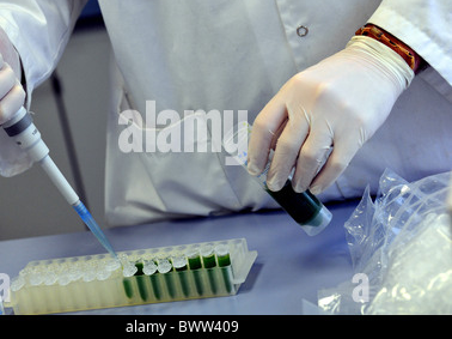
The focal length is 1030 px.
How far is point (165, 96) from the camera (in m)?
1.039
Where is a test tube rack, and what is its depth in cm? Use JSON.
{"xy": [130, 277], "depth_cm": 87.4}
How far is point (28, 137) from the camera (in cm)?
89.2
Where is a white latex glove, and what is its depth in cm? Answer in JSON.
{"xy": [327, 115], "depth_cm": 87.5}
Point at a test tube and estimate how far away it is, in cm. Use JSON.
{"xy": [285, 195], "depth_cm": 90.7}
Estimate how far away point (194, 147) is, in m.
1.031
